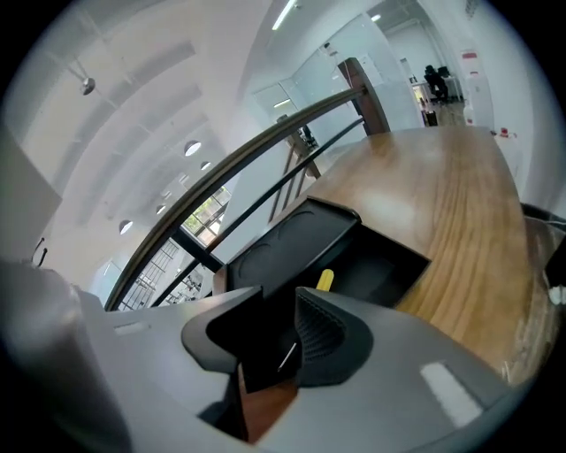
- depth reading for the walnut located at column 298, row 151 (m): No walnut visible
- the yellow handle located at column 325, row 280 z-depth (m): 0.18
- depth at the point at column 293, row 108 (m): 3.02
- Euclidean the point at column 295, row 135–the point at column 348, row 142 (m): 1.82
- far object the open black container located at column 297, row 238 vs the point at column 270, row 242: point at column 270, row 242
